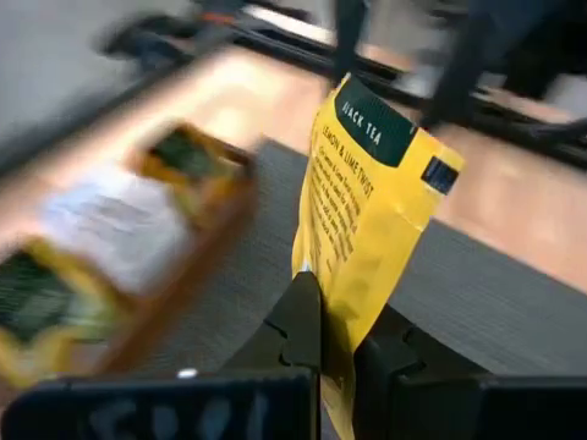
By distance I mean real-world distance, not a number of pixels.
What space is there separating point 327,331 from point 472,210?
1.342 feet

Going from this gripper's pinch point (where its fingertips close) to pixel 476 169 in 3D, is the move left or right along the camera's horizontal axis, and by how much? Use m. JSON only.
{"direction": "right", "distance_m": 0.223}

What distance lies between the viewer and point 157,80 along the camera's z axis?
51.5 centimetres

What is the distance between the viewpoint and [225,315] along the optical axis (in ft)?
1.013

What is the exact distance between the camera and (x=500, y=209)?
0.455 m

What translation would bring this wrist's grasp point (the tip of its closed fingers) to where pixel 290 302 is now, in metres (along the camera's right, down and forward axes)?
(-0.011, -0.002, -0.023)

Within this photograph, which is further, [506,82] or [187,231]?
[506,82]

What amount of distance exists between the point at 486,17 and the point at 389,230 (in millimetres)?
100

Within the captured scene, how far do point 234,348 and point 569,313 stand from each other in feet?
1.013

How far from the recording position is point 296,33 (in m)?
0.671

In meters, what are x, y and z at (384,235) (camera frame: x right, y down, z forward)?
(0.017, 0.003, 0.072)

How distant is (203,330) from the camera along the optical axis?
29.7 centimetres

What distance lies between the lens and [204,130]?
0.473 m

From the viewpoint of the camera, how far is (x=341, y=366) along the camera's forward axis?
83mm

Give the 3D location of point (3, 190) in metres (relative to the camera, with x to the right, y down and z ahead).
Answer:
(-0.266, -0.027, 0.361)

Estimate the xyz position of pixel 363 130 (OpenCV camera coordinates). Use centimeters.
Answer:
(1.4, -1.8, 8.1)

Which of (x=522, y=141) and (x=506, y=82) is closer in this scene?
(x=522, y=141)

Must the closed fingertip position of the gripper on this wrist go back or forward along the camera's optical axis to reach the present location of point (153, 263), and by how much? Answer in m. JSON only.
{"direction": "forward", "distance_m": 0.167}

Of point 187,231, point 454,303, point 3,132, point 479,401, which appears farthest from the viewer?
point 3,132

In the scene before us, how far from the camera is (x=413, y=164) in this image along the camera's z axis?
0.219ft

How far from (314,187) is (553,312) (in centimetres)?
36.0

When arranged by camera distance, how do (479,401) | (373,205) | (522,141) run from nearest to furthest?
(479,401) → (373,205) → (522,141)

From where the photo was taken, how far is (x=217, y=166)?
0.332 metres

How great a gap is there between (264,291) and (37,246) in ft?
0.543

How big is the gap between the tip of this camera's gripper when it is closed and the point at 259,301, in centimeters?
22.1

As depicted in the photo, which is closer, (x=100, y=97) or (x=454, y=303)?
(x=454, y=303)
